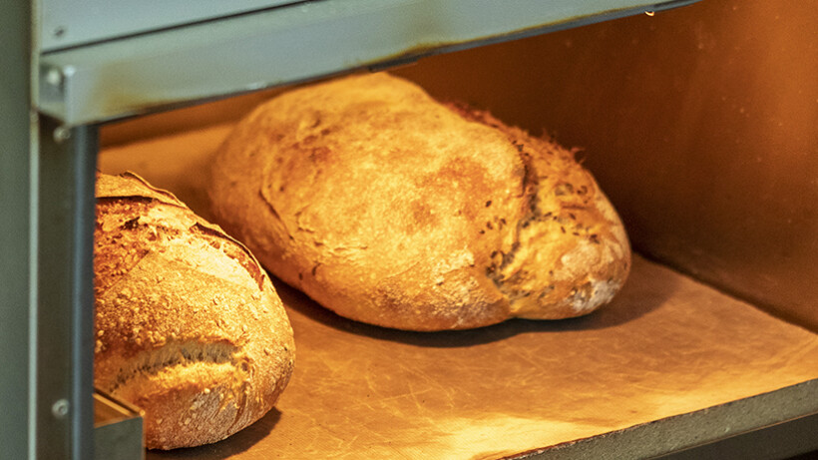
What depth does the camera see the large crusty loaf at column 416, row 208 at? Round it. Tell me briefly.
Its depth is about 104 centimetres.
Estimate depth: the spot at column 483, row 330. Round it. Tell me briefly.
Close to 107 centimetres.
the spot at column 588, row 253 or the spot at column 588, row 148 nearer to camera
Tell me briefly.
Looks like the spot at column 588, row 253.
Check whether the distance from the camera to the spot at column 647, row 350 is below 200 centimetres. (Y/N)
Y
